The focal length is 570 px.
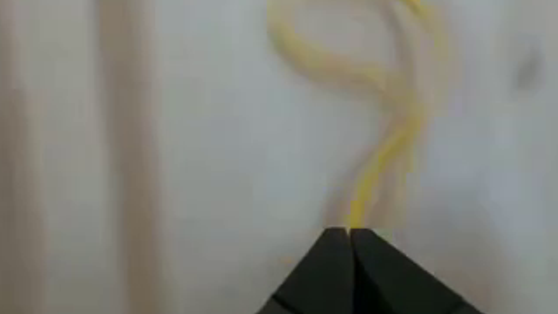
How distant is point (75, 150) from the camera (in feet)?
0.406

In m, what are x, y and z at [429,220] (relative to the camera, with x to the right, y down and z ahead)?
(0.034, 0.014, 0.127)

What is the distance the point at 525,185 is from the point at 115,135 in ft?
0.308

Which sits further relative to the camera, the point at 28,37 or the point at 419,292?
the point at 28,37

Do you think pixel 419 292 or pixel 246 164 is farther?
pixel 246 164

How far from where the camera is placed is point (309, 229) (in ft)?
0.410

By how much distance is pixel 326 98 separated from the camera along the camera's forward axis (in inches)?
5.11

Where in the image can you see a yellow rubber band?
(377, 30)

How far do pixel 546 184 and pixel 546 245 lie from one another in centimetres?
1.4

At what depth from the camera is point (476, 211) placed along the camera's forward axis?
12.8 centimetres

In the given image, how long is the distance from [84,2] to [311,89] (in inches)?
2.17

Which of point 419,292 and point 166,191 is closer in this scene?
point 419,292

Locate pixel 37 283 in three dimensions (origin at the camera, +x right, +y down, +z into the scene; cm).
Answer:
(-5.0, 2.6, 11.9)

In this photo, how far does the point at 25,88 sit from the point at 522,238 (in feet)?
0.382

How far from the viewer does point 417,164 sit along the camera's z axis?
12.9cm

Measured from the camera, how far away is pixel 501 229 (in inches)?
5.04

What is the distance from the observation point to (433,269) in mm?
126

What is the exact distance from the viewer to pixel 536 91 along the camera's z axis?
0.440 feet
